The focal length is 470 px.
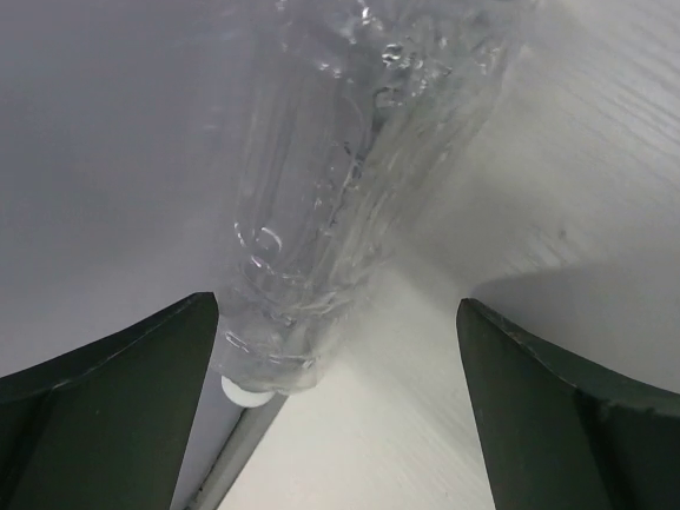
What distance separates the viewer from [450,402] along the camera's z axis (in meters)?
0.168

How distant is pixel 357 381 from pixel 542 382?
121 mm

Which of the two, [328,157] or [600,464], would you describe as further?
[328,157]

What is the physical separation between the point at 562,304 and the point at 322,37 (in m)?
0.103

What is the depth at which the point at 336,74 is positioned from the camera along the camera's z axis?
0.133 metres

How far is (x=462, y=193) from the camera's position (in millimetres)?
146

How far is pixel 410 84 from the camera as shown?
5.10 inches

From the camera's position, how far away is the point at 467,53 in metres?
0.125

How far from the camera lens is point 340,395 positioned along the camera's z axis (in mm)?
208

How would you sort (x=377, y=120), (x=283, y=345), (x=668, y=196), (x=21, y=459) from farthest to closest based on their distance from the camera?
1. (x=283, y=345)
2. (x=377, y=120)
3. (x=668, y=196)
4. (x=21, y=459)

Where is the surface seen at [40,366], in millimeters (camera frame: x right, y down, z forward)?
(-56, 21, 88)

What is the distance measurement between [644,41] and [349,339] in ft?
0.464

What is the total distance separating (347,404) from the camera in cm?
20.6

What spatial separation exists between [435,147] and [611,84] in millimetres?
49

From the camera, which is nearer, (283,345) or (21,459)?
(21,459)

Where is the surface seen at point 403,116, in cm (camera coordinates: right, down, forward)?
(1.9, -4.1, 13.4)

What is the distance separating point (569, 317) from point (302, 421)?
145 millimetres

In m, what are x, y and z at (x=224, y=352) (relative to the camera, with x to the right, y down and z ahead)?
(-0.049, 0.041, 0.198)

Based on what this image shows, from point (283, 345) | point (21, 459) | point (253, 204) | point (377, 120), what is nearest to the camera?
point (21, 459)

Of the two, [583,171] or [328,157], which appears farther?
[328,157]

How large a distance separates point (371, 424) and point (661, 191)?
0.140 meters

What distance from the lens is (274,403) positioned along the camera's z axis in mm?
244

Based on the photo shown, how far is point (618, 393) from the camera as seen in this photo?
0.240ft
